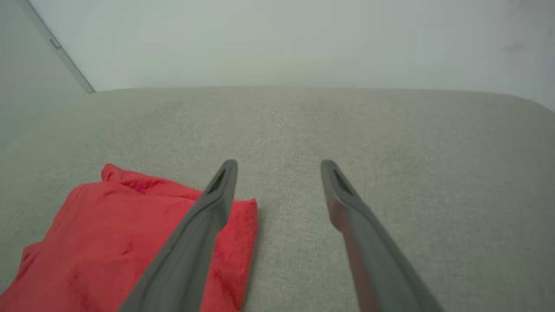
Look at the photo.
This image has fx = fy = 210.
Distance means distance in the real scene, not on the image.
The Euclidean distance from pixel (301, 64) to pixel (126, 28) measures 56 centimetres.
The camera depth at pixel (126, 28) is 65 centimetres.
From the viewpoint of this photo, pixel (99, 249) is 18 centimetres away.
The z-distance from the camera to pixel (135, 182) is 25 centimetres.
